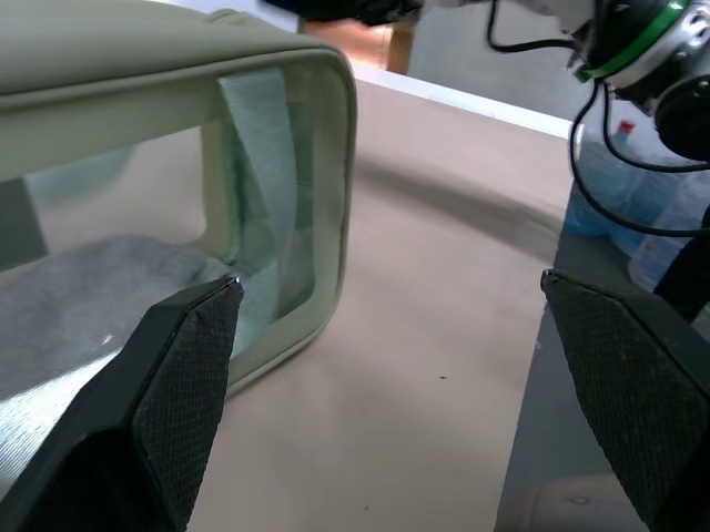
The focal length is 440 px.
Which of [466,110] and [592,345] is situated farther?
[466,110]

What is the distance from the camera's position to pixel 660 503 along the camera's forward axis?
0.064m

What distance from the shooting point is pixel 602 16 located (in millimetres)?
280

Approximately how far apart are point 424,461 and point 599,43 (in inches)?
11.36

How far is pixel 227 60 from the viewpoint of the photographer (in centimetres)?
14.9

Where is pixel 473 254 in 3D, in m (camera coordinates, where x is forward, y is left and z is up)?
(0.346, -0.092, 0.009)

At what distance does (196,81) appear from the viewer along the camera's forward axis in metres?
0.144

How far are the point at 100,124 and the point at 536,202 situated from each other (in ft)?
1.293

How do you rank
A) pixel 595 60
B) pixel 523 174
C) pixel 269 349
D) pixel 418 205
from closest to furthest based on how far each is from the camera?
pixel 269 349 < pixel 595 60 < pixel 418 205 < pixel 523 174

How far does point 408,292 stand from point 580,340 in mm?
211

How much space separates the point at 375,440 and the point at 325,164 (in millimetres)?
137

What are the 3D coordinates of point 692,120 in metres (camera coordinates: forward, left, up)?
(0.280, -0.219, 0.095)

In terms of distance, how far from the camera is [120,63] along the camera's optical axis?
0.124m

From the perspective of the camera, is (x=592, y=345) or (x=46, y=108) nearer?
(x=592, y=345)

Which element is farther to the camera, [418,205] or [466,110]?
[466,110]

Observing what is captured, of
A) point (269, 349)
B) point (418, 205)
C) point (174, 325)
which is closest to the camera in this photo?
point (174, 325)

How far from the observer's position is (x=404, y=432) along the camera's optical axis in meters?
0.215

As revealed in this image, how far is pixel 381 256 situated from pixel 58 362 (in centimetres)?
20.8

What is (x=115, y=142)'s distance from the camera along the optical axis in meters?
0.136

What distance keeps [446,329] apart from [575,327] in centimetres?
18.9

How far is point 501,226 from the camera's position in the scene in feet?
1.264

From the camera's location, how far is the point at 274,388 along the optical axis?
8.79 inches

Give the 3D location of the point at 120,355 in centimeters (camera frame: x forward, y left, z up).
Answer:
(6.7, 3.7, -1.4)
